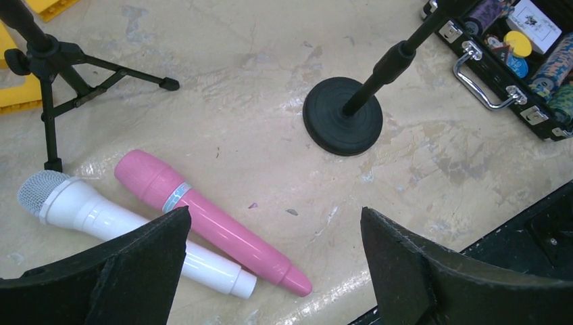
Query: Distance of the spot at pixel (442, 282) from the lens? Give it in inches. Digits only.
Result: 2.8
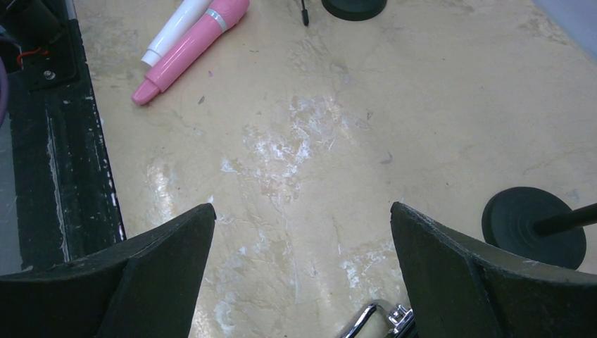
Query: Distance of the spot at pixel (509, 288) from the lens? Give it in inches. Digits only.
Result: 2.4
